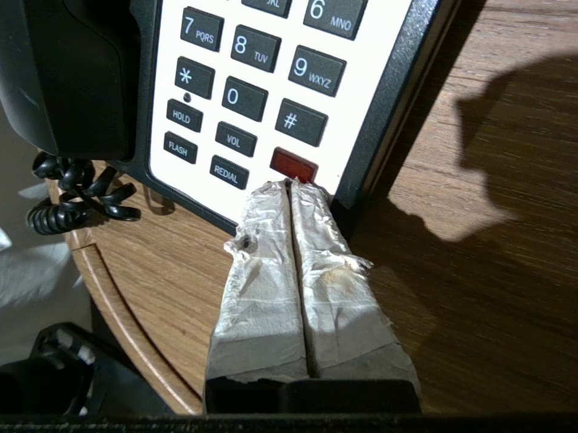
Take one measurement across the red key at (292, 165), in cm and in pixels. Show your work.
Physical size: about 1.4 cm
Edges: (272, 157), (315, 176)
Size in the image = sqrt((315 - 272)^2 + (176 - 157)^2) = 47 px
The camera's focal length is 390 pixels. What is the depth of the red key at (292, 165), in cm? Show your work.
Distance from the camera = focal length * physical size / size in the image = 390 * 1.4 / 47 = 11.6 cm
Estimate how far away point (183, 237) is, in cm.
19.0
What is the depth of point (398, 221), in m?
0.138
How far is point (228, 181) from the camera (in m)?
0.132
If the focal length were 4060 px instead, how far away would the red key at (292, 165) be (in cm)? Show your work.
Distance from the camera = focal length * physical size / size in the image = 4060 * 1.4 / 47 = 120.9 cm
